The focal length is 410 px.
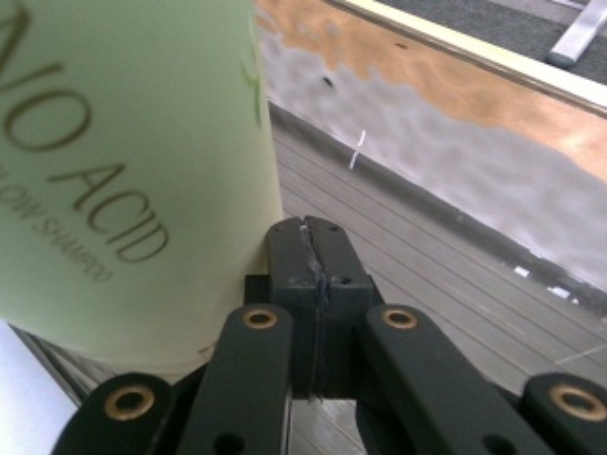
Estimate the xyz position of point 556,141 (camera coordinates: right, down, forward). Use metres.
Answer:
(0.083, -0.029, 0.144)

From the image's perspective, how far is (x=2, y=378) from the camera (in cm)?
16.1

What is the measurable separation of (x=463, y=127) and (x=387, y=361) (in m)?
0.125

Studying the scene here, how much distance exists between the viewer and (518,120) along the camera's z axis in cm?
14.6

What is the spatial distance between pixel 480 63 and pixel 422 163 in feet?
0.197

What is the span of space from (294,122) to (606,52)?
1300mm

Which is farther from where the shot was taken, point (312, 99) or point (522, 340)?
point (312, 99)

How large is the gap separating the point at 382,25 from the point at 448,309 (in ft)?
0.374

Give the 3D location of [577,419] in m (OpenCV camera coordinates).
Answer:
(0.035, 0.025, 0.056)

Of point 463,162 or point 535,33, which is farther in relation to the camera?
point 535,33

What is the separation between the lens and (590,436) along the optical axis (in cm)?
5.4

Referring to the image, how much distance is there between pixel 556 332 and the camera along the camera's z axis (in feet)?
0.559

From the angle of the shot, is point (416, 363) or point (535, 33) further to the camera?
point (535, 33)

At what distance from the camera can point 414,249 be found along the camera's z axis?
188 millimetres

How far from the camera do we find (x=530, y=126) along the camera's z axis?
145mm

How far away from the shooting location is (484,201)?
7.29 inches

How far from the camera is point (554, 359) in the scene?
0.166 meters
